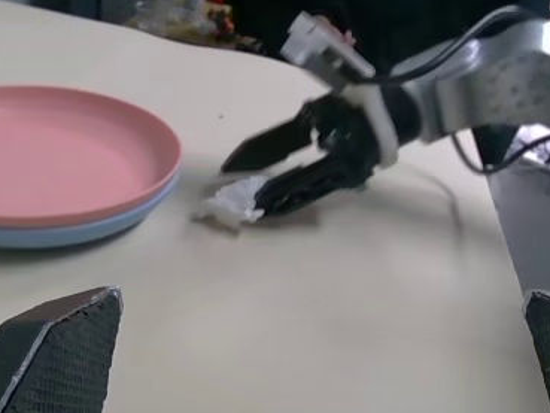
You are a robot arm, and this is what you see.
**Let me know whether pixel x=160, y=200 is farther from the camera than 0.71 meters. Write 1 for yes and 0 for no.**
0

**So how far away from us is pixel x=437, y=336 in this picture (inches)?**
~13.1 inches

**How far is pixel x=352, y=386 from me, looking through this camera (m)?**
~0.285 meters

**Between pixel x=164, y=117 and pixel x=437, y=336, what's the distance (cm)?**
~30.6 centimeters

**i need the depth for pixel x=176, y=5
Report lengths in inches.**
~53.4 inches

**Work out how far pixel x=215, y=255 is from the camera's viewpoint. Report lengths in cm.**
~35.9 centimeters

